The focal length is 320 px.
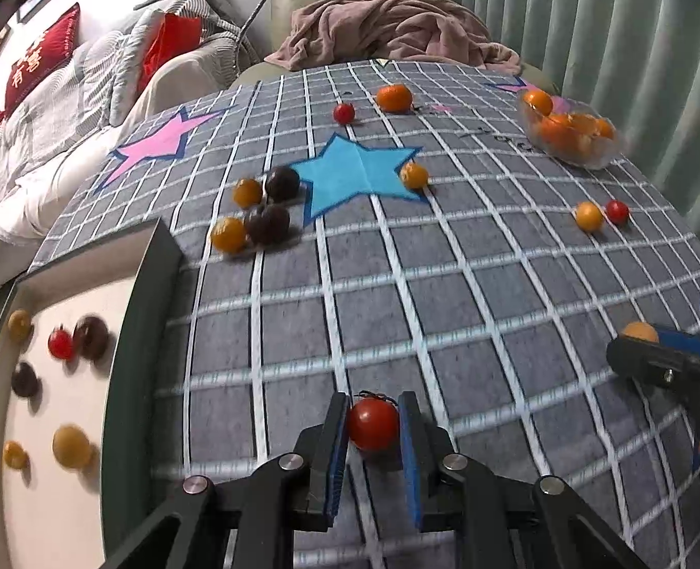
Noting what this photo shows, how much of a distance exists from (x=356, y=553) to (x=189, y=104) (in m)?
0.645

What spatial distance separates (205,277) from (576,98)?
41.15 inches

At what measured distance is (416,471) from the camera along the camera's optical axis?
7.1 centimetres

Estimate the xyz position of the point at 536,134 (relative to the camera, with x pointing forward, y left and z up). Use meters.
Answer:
(0.253, -0.182, 0.158)

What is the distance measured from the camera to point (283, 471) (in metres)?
0.071

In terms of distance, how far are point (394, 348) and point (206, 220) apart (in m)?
0.171

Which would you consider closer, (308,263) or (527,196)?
(308,263)

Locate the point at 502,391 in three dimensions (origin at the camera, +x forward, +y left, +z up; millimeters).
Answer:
(126, -70, -48)

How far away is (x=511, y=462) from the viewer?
10.5cm

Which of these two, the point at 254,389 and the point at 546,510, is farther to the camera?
the point at 254,389

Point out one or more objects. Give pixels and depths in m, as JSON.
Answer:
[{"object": "red cherry tomato", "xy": [373, 424], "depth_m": 0.105}, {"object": "dark-rimmed tray", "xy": [138, 328], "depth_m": 0.140}, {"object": "orange tomato", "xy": [413, 176], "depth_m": 0.213}]

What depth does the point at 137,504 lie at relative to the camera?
9.5 cm

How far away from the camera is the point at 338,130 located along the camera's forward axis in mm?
294

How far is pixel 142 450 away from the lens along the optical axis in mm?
116

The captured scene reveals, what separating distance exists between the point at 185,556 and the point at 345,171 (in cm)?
24.9

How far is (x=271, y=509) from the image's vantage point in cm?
5.7

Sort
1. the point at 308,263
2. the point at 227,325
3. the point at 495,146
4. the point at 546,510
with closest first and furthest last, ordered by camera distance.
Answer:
the point at 546,510 < the point at 227,325 < the point at 308,263 < the point at 495,146

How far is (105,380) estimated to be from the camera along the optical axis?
14.1 centimetres
